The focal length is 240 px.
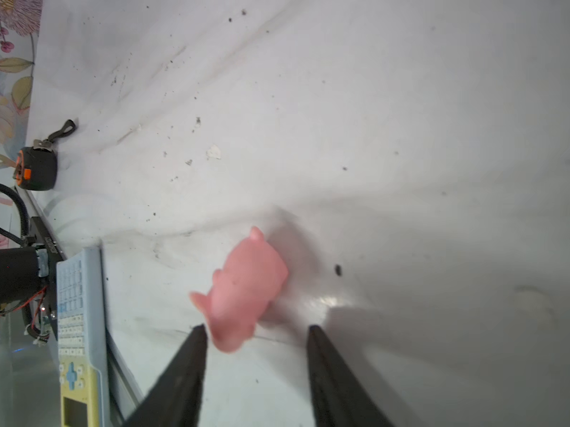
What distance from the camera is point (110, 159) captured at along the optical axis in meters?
0.204

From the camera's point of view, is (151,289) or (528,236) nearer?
(528,236)

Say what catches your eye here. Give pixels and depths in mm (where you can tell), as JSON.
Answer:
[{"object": "pig", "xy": [243, 291]}, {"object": "table", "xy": [403, 147], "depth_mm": 89}]

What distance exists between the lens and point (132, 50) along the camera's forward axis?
0.187 meters

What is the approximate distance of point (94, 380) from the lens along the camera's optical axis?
0.188 meters

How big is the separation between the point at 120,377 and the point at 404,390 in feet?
0.718

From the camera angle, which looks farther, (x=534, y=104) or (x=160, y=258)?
(x=160, y=258)

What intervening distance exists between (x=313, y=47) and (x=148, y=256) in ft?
0.545

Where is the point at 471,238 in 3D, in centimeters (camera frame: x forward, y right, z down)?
(8.1, 5.6, 0.7)

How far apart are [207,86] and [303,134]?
7.5cm

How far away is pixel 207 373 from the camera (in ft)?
0.458

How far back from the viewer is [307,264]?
0.354ft

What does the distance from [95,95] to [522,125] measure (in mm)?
322

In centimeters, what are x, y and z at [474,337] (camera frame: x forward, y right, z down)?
(8.2, 5.6, 3.5)

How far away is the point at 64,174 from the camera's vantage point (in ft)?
0.889

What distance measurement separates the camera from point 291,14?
4.32 inches

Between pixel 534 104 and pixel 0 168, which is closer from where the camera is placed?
pixel 534 104

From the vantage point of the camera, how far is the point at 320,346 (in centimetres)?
8.3
